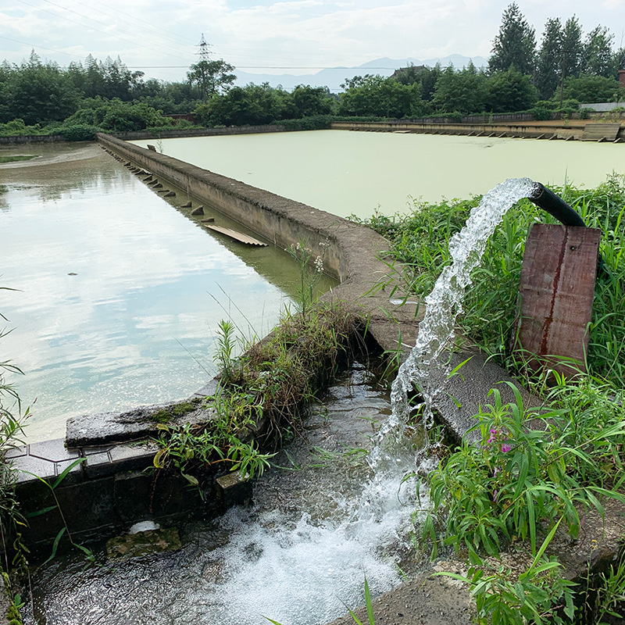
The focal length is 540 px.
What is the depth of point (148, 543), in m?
1.75
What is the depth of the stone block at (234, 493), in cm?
185.3
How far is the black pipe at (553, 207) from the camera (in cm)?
197.6
